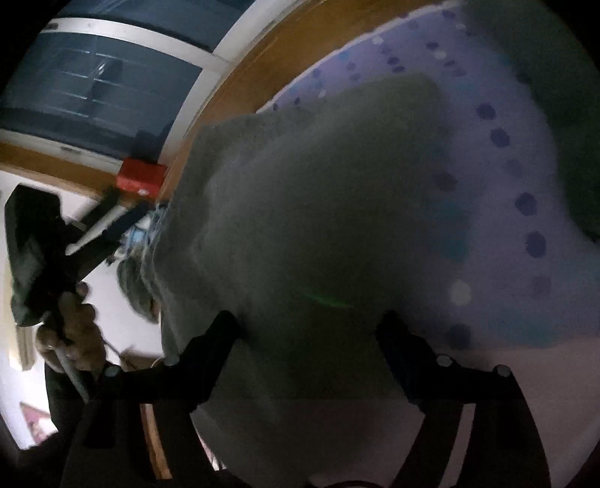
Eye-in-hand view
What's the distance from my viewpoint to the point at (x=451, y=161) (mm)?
In this image, the depth of the point at (x=451, y=161) is roughly 106 millimeters.
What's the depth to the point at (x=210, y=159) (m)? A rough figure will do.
In camera coordinates, the point at (x=210, y=159) has a depth of 0.21 meters.
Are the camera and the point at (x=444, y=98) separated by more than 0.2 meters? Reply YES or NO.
NO
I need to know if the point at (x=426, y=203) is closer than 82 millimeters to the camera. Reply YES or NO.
NO
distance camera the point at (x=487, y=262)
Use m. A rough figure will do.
The camera is separated from the point at (x=487, y=262) by 0.09 meters.
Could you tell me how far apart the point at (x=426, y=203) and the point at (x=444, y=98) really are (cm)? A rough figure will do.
Between the point at (x=426, y=203) and the point at (x=444, y=98), the distance is 8 centimeters.
